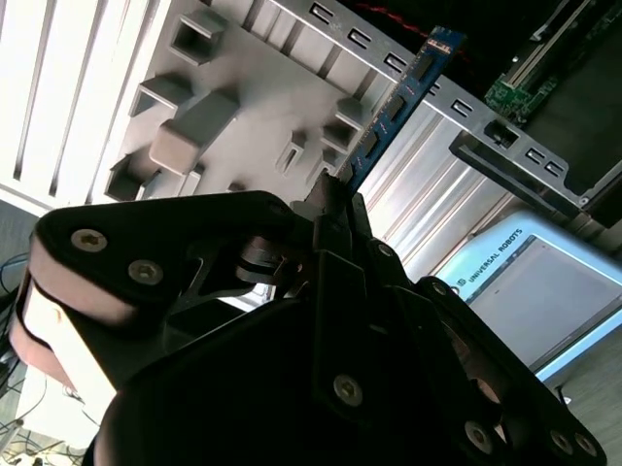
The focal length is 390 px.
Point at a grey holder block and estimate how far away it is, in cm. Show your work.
Location: (185, 136)
Edges: (176, 117), (210, 144)
Span in pixels = sqrt((210 - 176)^2 + (144 - 117)^2) = 43 px
Physical span ≈ 2.9 cm
Distance from the camera = focal length * physical span / span in pixels = 390 * 2.9 / 43 = 26.3 cm
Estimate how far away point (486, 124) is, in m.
0.21
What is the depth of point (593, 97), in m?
0.30
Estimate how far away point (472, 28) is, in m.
0.32
